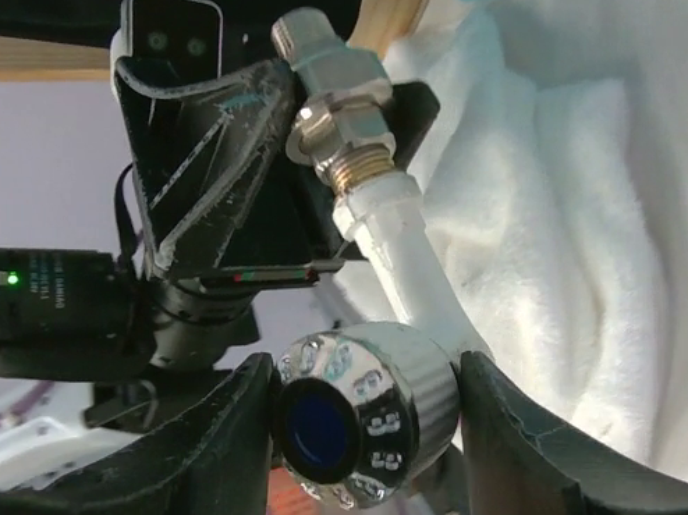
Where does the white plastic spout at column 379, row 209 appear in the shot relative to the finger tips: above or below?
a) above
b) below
a)
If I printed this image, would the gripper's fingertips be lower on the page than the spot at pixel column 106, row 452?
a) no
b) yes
a)
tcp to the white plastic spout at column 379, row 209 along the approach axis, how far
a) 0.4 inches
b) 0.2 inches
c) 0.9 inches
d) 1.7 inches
d)
